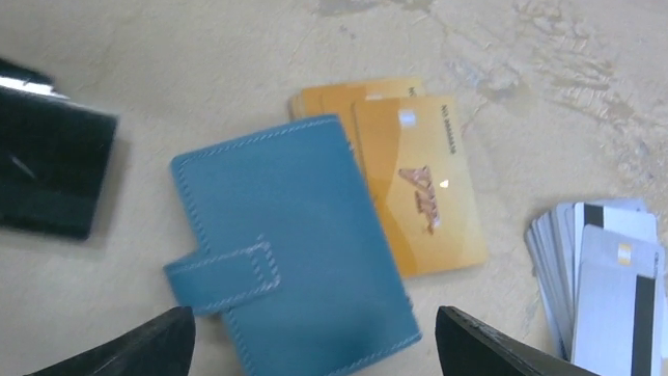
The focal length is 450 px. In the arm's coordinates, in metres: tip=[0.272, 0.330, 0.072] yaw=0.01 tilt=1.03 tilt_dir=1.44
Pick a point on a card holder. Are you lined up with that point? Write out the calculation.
Card holder: at (290, 267)
Spot straight below the gripper: (297, 323)
Offset right in the image: about -0.003 m
Offset up in the image: about 0.021 m
Image right, in the arm's axes = (cos(yaw), sin(yaw)) = (cos(0.01), sin(0.01)) = (1.000, 0.010)
Image up, in the arm's axes = (-sin(yaw), cos(yaw)) = (-0.010, 1.000)
Move = offset right * image right + offset up * image up = -0.003 * (1.000, 0.010) + 0.021 * (-0.010, 1.000) = (-0.003, 0.021) m
New position = tip + move = (0.272, 0.330) + (-0.003, 0.021) = (0.269, 0.351) m
Length of the move = sqrt((-0.003)^2 + 0.021^2) = 0.021 m
Lined up (within 0.02 m)? 0.021 >= 0.02, so no
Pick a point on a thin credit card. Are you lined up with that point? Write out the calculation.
Thin credit card: at (407, 127)
Spot straight below the gripper: (297, 323)
Offset right in the image: about 0.056 m
Offset up in the image: about 0.092 m
Image right, in the arm's axes = (cos(yaw), sin(yaw)) = (cos(0.01), sin(0.01)) = (1.000, 0.010)
Image up, in the arm's axes = (-sin(yaw), cos(yaw)) = (-0.010, 1.000)
Move = offset right * image right + offset up * image up = 0.056 * (1.000, 0.010) + 0.092 * (-0.010, 1.000) = (0.055, 0.093) m
New position = tip + move = (0.272, 0.330) + (0.055, 0.093) = (0.327, 0.423) m
Length of the move = sqrt(0.055^2 + 0.093^2) = 0.108 m
Lined up (within 0.02 m)? 0.108 >= 0.02, so no
